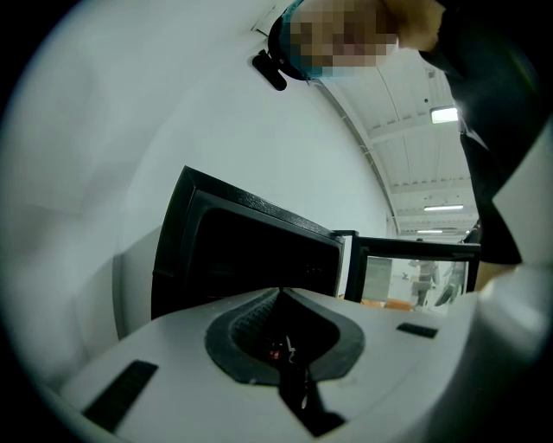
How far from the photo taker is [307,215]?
81.9cm

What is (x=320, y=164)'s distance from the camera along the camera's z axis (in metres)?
1.007

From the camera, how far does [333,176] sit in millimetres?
1142

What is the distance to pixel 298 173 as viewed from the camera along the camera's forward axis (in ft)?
2.609

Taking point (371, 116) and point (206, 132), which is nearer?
point (206, 132)

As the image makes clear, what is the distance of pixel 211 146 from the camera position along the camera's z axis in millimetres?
431

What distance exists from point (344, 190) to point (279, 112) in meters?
0.983

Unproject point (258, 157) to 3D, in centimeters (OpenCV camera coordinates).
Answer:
(-9.3, -31.5, 59.5)

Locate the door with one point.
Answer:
(419, 253)

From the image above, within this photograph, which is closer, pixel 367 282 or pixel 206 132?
pixel 367 282

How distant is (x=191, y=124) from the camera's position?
1.216 feet

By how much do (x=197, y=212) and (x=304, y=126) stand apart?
1142mm

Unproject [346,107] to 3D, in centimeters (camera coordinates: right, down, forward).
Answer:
(100.5, -168.0, 142.8)

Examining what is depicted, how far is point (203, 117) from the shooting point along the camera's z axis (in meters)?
0.403

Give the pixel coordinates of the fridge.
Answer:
(242,252)

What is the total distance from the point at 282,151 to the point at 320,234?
0.632 metres

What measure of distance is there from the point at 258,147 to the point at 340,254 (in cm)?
59.7

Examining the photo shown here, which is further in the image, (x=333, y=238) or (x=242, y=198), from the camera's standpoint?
(x=333, y=238)

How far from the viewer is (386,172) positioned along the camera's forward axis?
2672 millimetres
